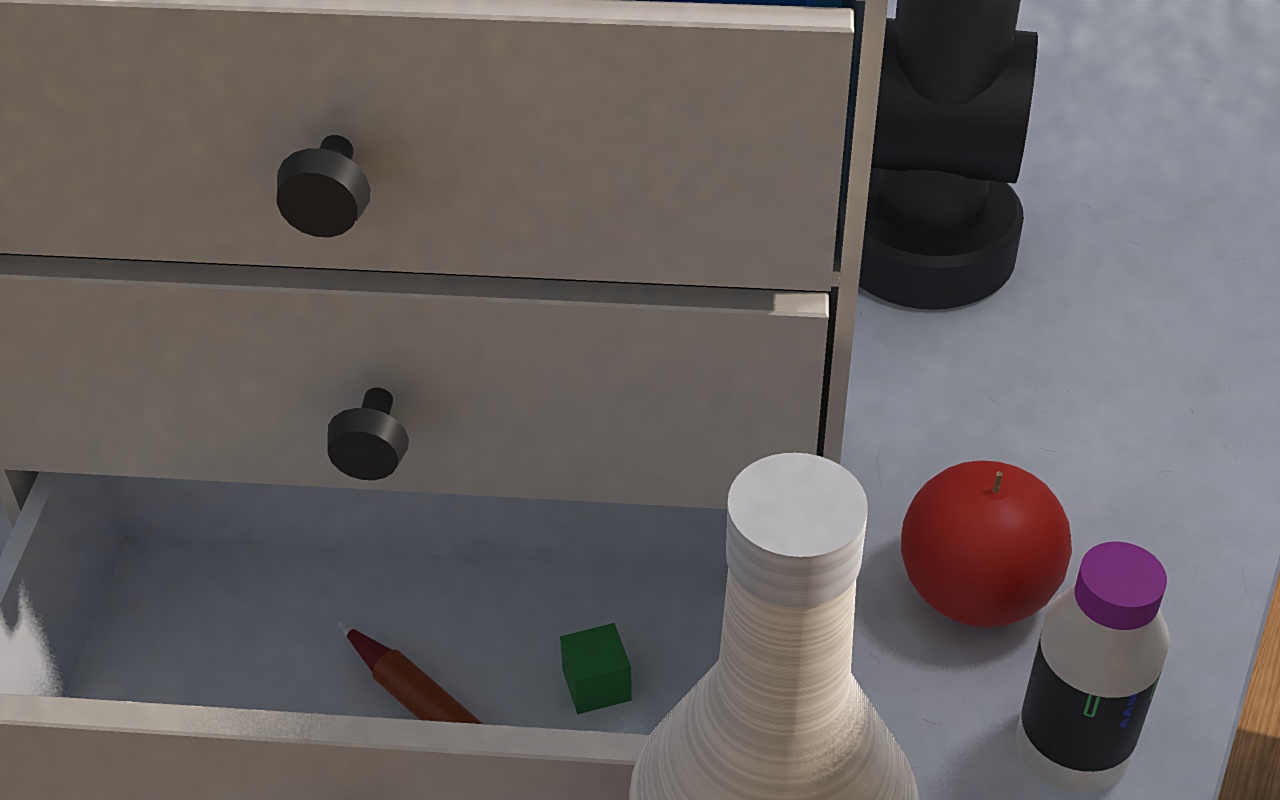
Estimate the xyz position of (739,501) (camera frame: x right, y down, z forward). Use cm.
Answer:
(2.1, 2.2, 36.5)

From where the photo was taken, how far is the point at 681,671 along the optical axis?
691 millimetres

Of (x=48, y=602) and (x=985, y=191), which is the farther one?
(x=985, y=191)

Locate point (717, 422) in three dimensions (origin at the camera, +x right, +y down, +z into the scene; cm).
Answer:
(2.7, 0.8, 58.3)

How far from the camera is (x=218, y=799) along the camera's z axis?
0.586 metres

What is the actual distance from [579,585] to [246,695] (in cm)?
14.4

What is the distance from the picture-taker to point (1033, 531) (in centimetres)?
67.7

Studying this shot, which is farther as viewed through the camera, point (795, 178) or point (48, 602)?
point (48, 602)

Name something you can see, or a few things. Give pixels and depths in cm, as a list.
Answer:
- bottle [1095, 670]: 60.8 cm

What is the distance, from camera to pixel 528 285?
21.90 inches

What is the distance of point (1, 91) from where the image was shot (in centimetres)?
50.9

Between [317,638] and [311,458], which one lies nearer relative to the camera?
[311,458]

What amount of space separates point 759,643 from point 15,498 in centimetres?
39.1

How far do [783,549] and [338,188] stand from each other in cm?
20.0

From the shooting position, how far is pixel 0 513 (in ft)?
2.523

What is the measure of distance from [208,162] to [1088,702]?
36.2cm

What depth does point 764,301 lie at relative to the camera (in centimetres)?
54.9

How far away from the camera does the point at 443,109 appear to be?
500 millimetres
